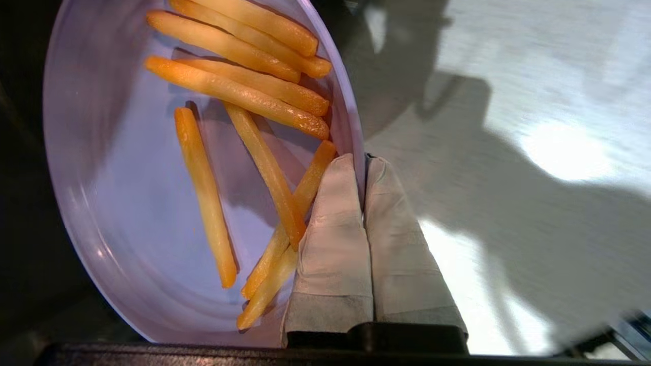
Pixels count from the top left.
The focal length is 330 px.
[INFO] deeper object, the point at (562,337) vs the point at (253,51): The point at (562,337).
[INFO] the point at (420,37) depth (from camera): 7.7 in.
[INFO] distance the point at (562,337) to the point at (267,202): 8.5 in.
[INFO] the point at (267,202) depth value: 6.4 in.
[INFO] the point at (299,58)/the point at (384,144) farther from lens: The point at (384,144).
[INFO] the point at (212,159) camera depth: 6.7 in.
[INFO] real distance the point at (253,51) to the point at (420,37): 4.3 in.
